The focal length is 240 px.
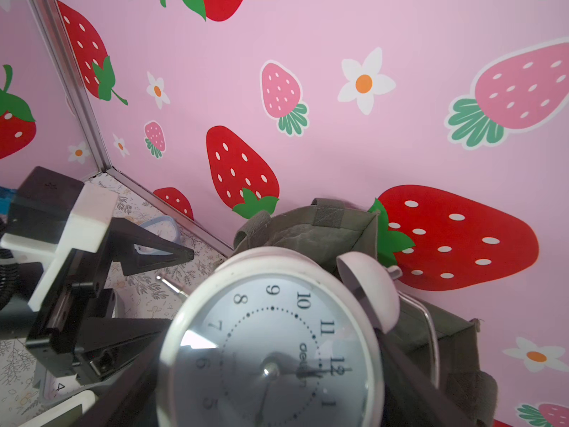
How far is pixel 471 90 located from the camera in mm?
239

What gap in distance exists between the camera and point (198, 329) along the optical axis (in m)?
0.073

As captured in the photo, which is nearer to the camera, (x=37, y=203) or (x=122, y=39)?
(x=37, y=203)

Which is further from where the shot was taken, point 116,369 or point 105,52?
point 105,52

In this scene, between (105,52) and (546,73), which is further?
(105,52)

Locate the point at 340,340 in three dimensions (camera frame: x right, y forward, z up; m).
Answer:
(0.017, 0.075, -0.036)

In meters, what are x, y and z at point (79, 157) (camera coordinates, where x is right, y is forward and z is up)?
(-0.584, 0.647, 0.150)

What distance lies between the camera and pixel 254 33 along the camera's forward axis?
1.018 feet

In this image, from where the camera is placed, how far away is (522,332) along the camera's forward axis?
1.123 ft

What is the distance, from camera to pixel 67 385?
33.3cm

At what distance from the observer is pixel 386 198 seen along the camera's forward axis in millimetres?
338

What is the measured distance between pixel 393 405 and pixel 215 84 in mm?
420

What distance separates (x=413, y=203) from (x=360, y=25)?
20.5cm

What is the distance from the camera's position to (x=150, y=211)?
0.608 meters

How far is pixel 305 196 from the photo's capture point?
0.407 m

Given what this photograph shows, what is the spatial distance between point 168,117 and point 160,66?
88mm

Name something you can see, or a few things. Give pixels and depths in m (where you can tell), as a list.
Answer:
- polished bell dome [367,288]
- alarm clock [267,351]: 0.074 m

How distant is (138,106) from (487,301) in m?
0.704
